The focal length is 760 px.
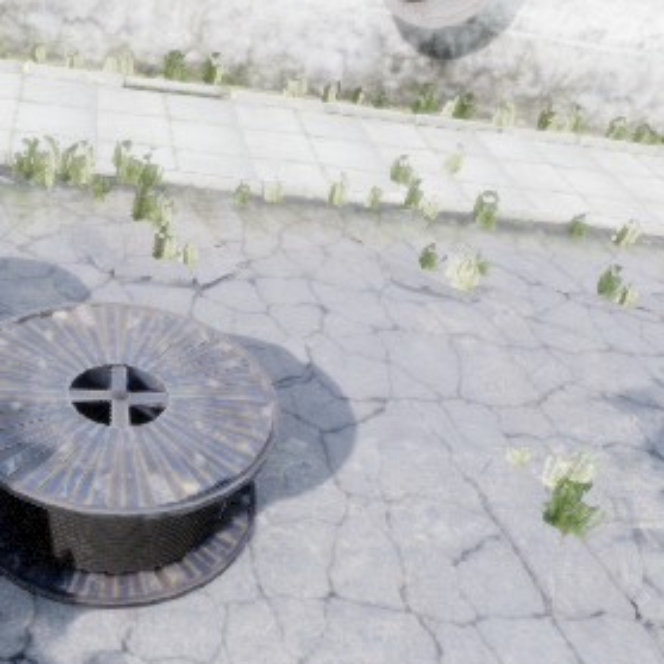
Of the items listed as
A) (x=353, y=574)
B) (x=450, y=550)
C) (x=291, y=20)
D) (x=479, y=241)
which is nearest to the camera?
(x=353, y=574)

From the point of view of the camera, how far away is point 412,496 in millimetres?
5936

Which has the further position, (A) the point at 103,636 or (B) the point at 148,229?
(B) the point at 148,229

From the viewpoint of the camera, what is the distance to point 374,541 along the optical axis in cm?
543

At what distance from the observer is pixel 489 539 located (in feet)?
18.9

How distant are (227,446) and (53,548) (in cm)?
127

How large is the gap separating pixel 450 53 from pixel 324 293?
22.5ft

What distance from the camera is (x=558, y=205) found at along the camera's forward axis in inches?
461

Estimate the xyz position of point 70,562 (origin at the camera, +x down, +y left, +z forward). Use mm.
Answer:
(1460, 1663, 4492)

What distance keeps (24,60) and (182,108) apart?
251 cm

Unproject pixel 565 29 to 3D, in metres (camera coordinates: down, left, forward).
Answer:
(-4.61, -3.58, 13.73)

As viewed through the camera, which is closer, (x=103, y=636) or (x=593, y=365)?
(x=103, y=636)

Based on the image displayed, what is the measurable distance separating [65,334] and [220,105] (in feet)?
24.9

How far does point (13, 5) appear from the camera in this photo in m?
11.5

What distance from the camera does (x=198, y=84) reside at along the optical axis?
1211 centimetres

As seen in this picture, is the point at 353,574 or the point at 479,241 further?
the point at 479,241

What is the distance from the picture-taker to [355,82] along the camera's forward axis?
1333 cm

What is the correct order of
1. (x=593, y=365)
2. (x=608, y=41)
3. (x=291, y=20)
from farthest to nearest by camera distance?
(x=608, y=41), (x=291, y=20), (x=593, y=365)

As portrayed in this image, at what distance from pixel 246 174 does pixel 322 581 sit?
6423 millimetres

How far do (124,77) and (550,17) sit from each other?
22.2 ft

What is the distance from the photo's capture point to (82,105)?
10.8 meters

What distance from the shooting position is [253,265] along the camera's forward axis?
8330 millimetres

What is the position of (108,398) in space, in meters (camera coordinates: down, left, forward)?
(0.44, 1.44, 4.73)
